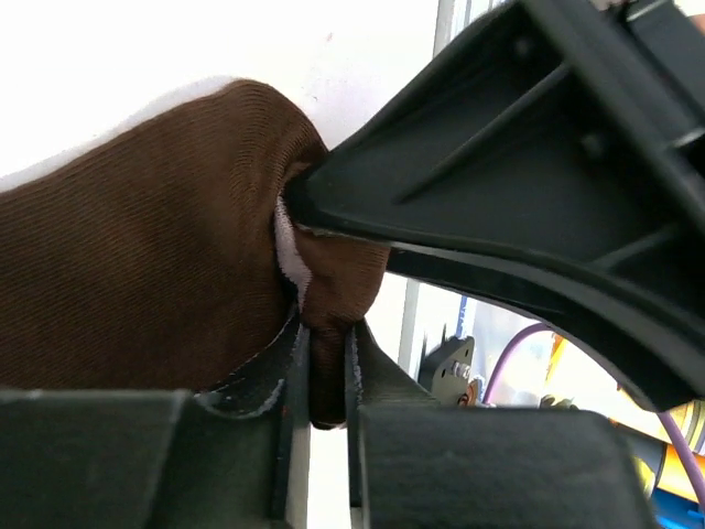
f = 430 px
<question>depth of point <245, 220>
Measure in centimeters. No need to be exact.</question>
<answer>12cm.</answer>
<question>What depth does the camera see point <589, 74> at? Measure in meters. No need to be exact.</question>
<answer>0.08m.</answer>
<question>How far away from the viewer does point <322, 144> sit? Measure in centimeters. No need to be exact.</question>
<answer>14cm.</answer>
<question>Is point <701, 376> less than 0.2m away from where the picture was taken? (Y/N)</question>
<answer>Y.</answer>
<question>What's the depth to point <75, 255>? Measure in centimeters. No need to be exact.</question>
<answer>9cm.</answer>
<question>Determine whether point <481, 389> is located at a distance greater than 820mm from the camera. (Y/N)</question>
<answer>N.</answer>
